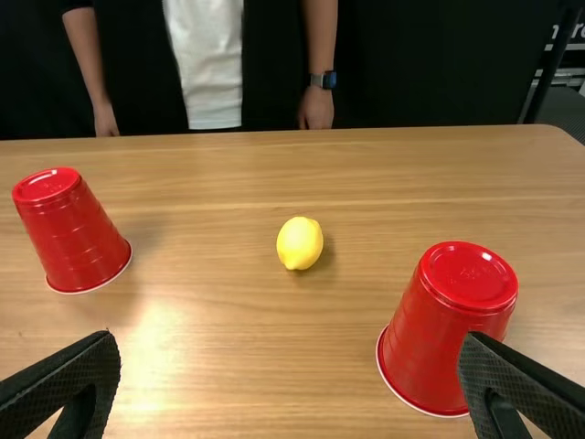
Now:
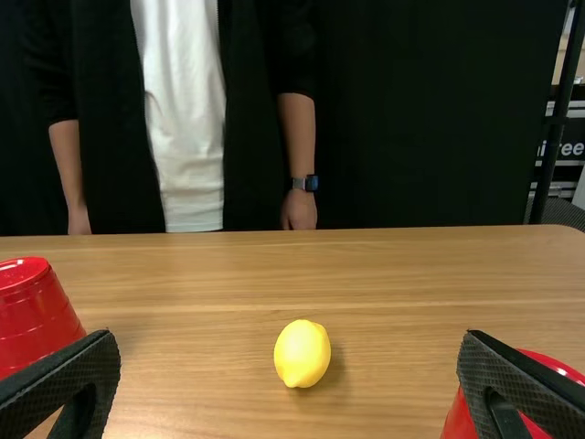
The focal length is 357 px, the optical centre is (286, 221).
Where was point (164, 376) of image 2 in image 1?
[187, 262]
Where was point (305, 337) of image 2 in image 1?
[302, 231]
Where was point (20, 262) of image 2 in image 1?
[54, 172]
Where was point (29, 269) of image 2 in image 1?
[64, 179]
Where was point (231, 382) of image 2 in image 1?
[242, 266]
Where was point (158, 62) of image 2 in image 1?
out of view
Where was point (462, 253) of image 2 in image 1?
[448, 154]
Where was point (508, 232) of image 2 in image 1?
[496, 132]
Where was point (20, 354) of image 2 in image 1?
[71, 248]
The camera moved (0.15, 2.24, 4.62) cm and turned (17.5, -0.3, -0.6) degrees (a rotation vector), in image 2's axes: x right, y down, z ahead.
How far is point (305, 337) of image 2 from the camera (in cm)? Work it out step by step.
In image 1: (302, 231)
Lens distortion: small
Corrected for the turn = (302, 231) rotated by (-17.5, 0.3, 0.6) degrees = (304, 345)
Disparity in y = 345 - 337 = 8 px, too small to triangulate
Estimated depth: about 31.1 cm
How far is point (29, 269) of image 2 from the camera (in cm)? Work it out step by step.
In image 1: (64, 179)
Lens distortion: small
Corrected for the turn = (64, 179) rotated by (-17.5, 0.3, 0.6) degrees = (64, 287)
Disparity in x = 64 - 29 = 35 px
Pixels from centre = 64 - 286 = -222 px
Depth = (focal length * move right - pixels from centre * move ahead) / disparity = (357 * 0.15 - (-222) * 4.62) / 35 = (53.55 - (-1025.64)) / 35 = 1079.19 / 35 = 30.8 cm
